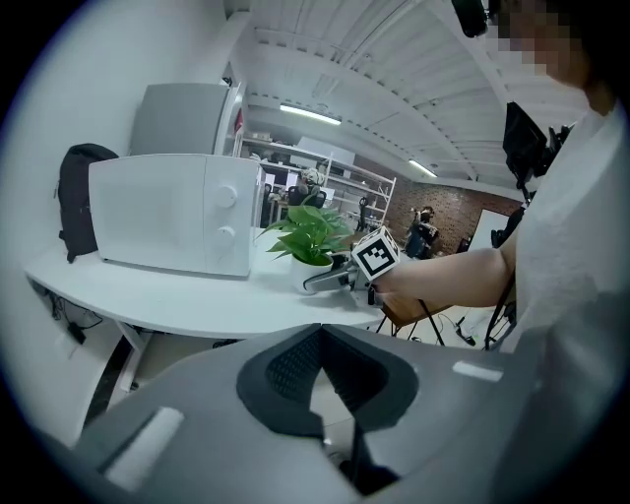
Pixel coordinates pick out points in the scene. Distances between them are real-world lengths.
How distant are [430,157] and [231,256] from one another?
5.149 m

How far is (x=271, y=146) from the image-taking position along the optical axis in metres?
2.706

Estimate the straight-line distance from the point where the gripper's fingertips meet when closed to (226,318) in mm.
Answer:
205

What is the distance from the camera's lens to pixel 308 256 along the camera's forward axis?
319 mm

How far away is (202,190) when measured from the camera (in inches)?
8.49

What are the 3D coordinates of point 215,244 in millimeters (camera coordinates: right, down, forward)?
(-206, -15, 261)

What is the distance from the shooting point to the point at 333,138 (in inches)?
134.45

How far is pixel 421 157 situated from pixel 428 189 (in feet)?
3.834

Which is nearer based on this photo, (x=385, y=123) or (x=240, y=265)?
(x=240, y=265)

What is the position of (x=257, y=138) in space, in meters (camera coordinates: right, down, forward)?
(-1.238, -2.302, 2.452)

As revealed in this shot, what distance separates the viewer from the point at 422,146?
9.219 ft

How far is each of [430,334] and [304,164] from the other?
13.710 feet

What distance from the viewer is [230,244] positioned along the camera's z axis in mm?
270

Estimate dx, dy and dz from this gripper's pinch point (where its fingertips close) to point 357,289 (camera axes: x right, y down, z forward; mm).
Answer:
(71, 23, 183)

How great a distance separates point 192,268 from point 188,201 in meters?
0.142

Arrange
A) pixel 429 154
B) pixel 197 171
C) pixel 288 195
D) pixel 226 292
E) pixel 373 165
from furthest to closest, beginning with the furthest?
pixel 373 165
pixel 429 154
pixel 288 195
pixel 226 292
pixel 197 171

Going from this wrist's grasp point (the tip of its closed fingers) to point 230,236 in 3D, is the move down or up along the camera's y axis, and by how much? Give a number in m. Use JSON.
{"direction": "up", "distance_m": 0.083}

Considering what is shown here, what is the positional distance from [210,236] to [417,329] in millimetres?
1920

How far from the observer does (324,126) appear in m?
3.050

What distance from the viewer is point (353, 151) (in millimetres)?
3824

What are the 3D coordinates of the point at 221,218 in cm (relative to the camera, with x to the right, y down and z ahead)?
(-18.0, -6.4, 24.6)

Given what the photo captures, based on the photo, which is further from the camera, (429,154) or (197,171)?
(429,154)

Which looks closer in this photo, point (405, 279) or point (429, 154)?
point (405, 279)

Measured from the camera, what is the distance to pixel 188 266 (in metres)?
0.260

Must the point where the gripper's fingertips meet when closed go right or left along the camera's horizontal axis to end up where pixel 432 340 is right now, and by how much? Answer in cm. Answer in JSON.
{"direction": "right", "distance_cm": 120.5}

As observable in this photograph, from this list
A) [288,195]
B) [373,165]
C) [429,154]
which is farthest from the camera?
[373,165]

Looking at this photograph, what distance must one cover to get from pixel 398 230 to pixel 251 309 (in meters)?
5.992
